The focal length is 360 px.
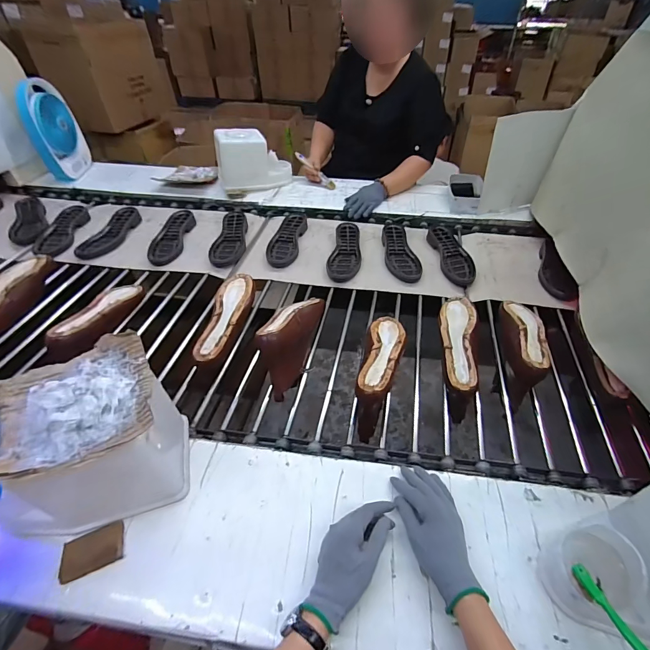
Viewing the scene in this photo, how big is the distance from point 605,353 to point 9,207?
1.76 metres

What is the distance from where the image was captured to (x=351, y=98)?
4.399 feet

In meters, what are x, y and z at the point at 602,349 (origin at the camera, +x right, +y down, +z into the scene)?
(0.520, 0.045, 0.622)

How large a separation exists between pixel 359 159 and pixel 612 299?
1.03 m

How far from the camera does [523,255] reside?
99.6 centimetres

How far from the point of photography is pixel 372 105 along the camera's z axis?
128.9 cm

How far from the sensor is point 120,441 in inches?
16.99

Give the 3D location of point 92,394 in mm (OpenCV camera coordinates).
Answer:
(-277, 82, 460)

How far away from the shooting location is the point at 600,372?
65.0 cm

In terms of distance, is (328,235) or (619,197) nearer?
(619,197)

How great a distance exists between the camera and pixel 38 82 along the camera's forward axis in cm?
130.1

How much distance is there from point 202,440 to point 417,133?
1157 millimetres

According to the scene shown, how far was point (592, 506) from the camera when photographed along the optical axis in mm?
506

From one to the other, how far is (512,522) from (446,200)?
0.98 m

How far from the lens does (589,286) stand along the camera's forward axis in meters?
0.75

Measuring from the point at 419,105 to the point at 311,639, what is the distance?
1.35 m

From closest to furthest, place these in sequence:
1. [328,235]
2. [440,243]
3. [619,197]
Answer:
[619,197] → [440,243] → [328,235]

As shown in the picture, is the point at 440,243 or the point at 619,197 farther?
the point at 440,243

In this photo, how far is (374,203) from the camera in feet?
3.84

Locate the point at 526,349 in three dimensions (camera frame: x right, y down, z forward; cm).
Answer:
(40.0, 4.8, 67.0)

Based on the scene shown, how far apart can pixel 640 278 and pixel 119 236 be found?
4.466 feet

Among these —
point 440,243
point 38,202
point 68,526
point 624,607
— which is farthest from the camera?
point 38,202

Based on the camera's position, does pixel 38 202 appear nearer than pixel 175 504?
No
